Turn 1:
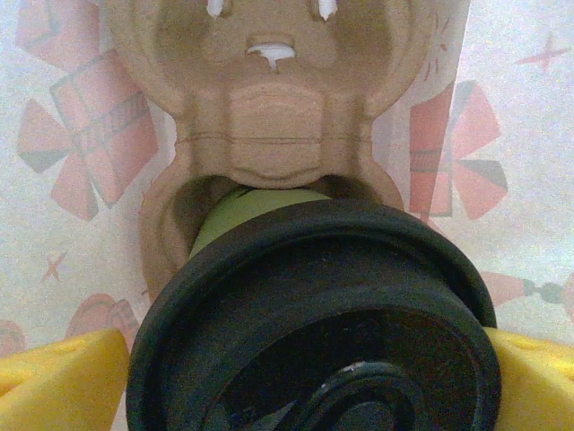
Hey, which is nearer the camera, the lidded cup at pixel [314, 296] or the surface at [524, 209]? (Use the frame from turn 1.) lidded cup at pixel [314, 296]
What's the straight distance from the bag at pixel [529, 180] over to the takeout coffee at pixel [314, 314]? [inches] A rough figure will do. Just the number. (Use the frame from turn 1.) 6
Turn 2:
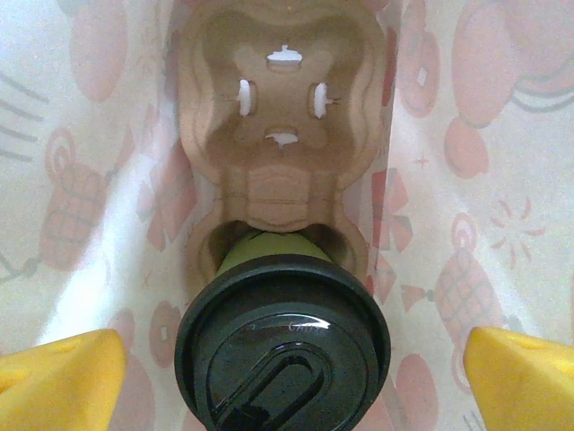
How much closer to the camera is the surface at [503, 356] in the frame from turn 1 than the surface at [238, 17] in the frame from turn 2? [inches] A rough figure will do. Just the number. 4
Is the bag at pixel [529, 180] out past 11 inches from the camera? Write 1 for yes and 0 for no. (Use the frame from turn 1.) 0
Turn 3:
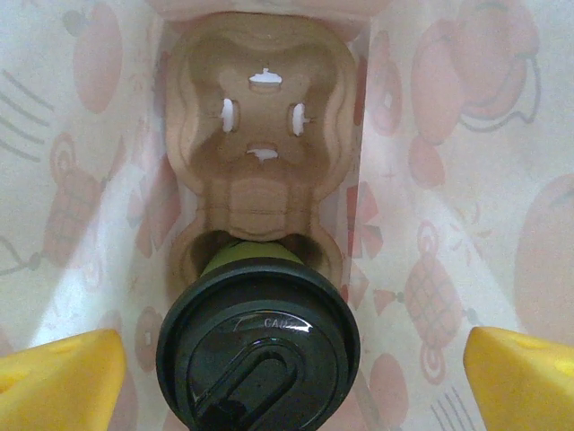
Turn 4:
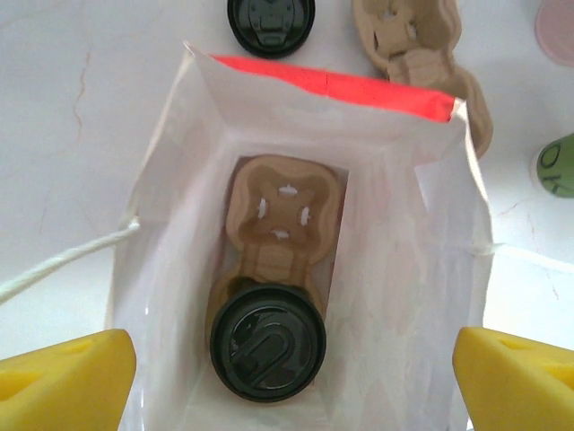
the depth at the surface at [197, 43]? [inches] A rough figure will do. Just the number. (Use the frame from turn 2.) 7
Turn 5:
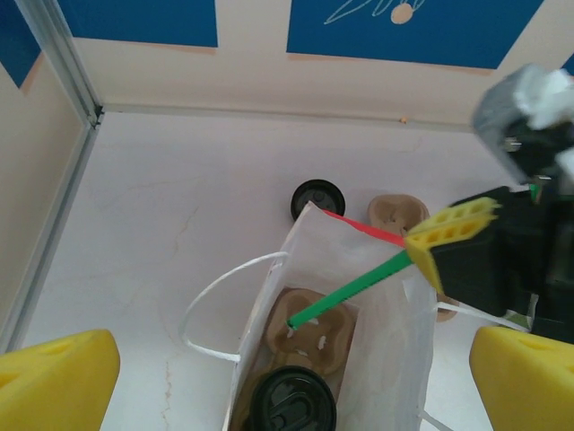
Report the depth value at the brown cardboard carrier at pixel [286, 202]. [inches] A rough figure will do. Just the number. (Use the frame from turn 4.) 15
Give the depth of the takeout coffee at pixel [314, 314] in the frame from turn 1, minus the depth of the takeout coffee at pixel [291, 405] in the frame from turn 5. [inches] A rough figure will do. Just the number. -11
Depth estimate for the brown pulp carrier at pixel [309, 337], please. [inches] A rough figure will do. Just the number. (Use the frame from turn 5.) 20
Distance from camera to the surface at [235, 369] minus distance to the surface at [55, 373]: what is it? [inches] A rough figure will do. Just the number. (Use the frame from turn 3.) 3
